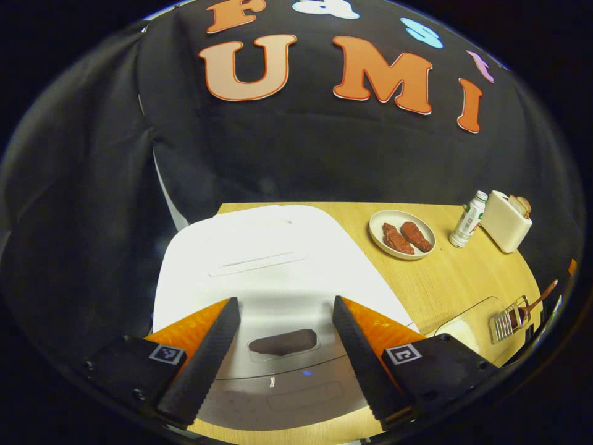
### Looking at this photo, what's the depth of the meat plate @ 402,225?
[1] 37.4 cm
[2] 53.5 cm
[2] 53.5 cm

### What depth does the camera see pixel 438,147 at?
[1] 55.5 cm
[2] 79.4 cm
[1] 55.5 cm

### Pixel 432,167 — depth?
[1] 18.7 cm
[2] 61.7 cm
[3] 34.0 cm
[4] 112.0 cm
[2] 61.7 cm

### What's the distance from my viewpoint to pixel 150,199?
[1] 38.9 cm
[2] 62.8 cm
[2] 62.8 cm

